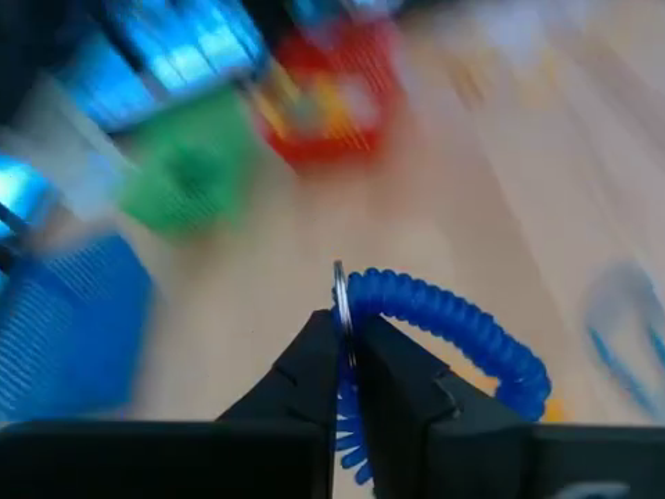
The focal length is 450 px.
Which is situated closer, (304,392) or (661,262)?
(304,392)

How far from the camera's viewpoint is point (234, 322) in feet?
1.125

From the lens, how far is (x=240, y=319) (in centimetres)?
34.3

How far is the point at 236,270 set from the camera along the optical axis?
37.9 cm

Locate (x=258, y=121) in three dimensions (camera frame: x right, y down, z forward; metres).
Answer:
(-0.089, -0.152, 0.530)

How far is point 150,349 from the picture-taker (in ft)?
1.172

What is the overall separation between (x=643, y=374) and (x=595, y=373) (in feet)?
0.066

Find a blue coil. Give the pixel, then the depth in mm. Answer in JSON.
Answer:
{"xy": [450, 329], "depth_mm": 100}

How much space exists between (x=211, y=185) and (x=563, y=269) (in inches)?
11.00

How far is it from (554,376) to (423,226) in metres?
0.136

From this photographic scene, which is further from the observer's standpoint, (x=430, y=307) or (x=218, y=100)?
(x=218, y=100)

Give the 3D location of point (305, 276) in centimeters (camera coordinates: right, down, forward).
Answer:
(-2.2, 2.1, 34.7)

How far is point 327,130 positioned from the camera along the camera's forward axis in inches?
15.27

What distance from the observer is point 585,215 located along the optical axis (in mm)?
294

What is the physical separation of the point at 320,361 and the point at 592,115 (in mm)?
351

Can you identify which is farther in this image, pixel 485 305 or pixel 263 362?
pixel 263 362

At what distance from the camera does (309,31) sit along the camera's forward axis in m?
0.543

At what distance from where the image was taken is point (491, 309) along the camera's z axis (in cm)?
27.6
